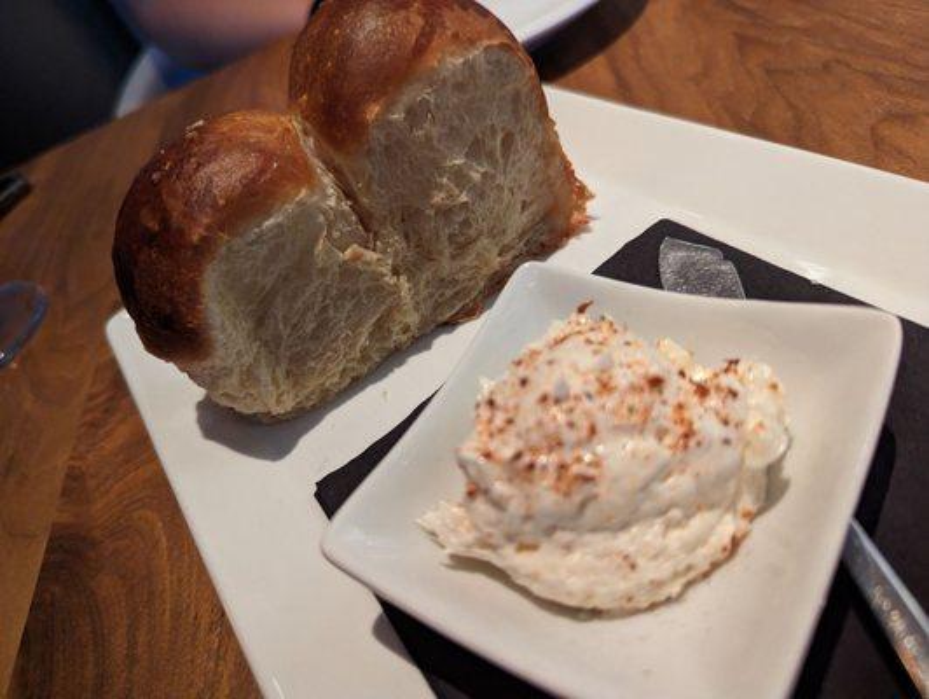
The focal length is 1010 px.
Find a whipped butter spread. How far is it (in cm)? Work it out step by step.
Position in the image: (612, 465)
Opposite edges: (423, 525), (783, 413)
Size in the image = √((783 - 423)² + (525 - 413)²) = 377 px
True size ≈ 6.5 cm
Depth = focal length · true size / size in the image = 1010 · 6.5 / 377 = 17.4 cm
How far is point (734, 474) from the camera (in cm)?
17.3
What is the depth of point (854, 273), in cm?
22.0
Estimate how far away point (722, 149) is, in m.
0.255
